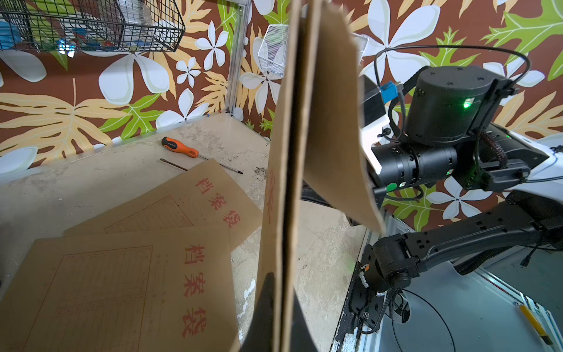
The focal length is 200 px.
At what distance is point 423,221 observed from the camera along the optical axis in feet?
2.186

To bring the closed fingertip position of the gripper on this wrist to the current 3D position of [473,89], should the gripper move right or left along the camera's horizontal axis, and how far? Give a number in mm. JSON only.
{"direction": "right", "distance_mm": 170}

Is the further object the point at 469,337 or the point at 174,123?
the point at 174,123

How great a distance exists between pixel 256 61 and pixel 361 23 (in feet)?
1.309

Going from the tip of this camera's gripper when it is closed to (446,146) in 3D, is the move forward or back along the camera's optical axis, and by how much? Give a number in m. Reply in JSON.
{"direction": "forward", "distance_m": 0.116}

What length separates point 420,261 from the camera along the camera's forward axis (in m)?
0.386

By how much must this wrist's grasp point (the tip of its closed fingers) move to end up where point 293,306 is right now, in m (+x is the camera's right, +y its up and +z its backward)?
(0.005, 0.005, 0.025)

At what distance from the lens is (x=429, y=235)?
0.399 m

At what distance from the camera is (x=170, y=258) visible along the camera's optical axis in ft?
1.292

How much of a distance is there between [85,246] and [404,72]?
811 millimetres

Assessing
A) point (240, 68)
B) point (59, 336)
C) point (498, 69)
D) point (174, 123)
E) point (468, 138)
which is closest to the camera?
point (468, 138)

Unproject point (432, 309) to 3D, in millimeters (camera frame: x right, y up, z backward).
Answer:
(389, -327, -501)

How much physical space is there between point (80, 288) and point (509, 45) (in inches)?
36.38

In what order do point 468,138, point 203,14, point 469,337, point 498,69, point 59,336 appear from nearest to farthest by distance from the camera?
point 468,138, point 59,336, point 498,69, point 469,337, point 203,14

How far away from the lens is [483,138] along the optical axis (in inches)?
8.05

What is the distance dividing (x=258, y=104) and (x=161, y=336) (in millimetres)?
756

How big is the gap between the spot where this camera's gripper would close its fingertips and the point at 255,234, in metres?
0.417

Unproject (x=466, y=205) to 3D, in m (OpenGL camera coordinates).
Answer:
(0.549, -0.089, -0.578)

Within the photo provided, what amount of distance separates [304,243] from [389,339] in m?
0.255

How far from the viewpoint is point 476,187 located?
0.740 ft

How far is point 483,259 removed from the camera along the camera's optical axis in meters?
0.566

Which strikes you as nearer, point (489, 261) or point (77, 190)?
point (77, 190)

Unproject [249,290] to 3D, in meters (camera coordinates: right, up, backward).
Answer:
(-0.062, -0.227, -0.405)

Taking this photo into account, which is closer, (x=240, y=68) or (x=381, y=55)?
(x=381, y=55)

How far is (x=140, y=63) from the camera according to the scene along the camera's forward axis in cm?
53.7

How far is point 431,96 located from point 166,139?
63.1 centimetres

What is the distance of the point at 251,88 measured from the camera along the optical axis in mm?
840
